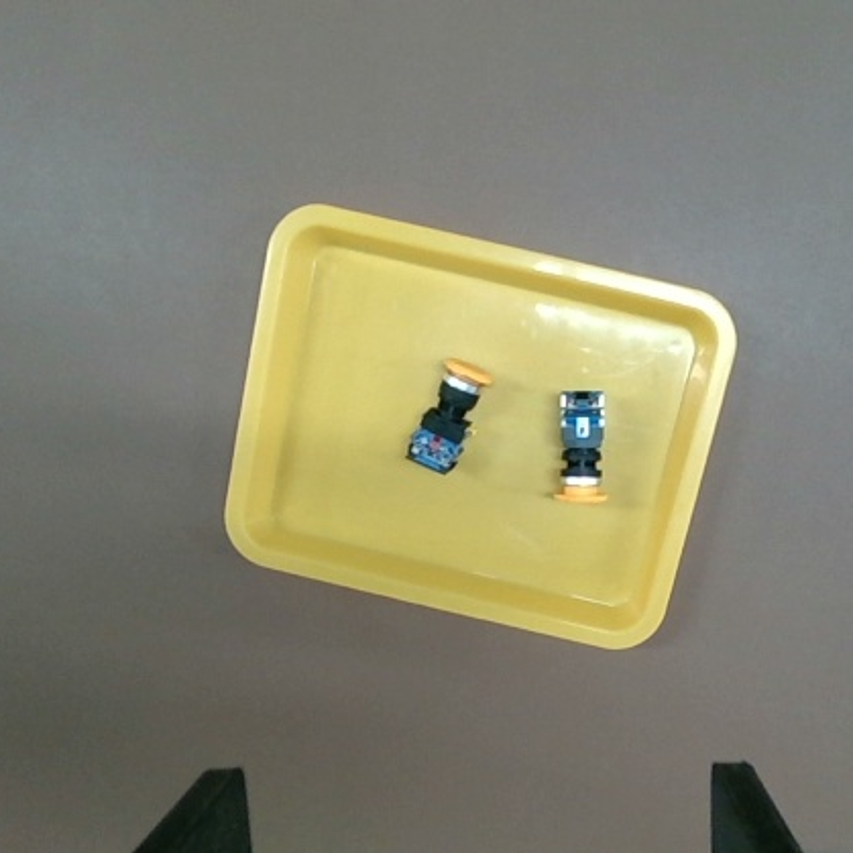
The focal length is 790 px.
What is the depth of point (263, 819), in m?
0.65
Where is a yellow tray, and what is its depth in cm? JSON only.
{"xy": [371, 300], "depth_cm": 57.4}
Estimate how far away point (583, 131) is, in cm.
54.7
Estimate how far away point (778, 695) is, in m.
0.60
